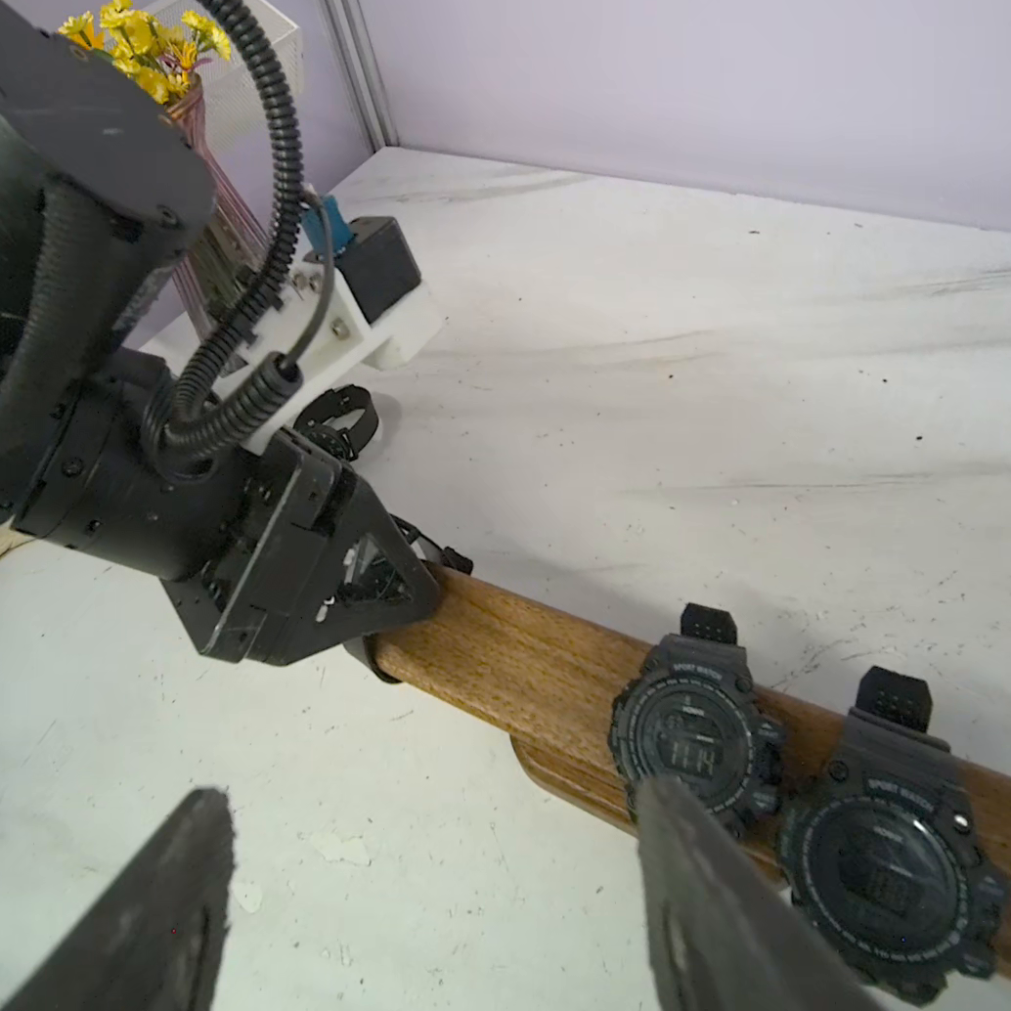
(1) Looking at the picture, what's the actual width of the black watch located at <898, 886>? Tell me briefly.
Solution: About 5.2 centimetres.
